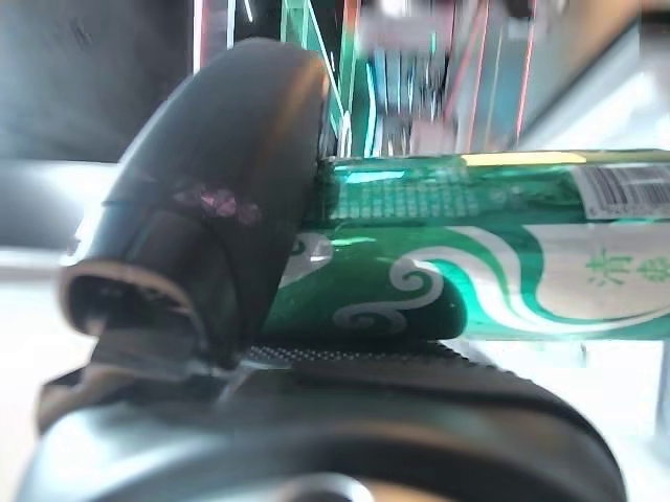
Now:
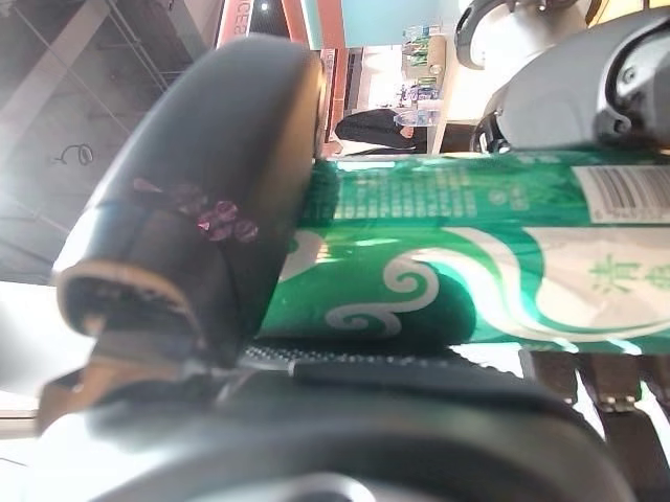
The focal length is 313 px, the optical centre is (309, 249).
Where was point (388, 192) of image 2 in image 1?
moved
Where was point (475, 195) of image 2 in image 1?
moved
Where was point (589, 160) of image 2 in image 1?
moved
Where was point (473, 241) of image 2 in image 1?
moved
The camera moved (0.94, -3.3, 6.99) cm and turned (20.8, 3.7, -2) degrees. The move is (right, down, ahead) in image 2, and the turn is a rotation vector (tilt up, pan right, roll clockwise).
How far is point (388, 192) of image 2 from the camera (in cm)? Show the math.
Match in image 1: it moved, so can't triangulate
Estimated depth ≈ 8.3 cm
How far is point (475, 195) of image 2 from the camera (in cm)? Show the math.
Match in image 1: it moved, so can't triangulate
Estimated depth ≈ 8.0 cm
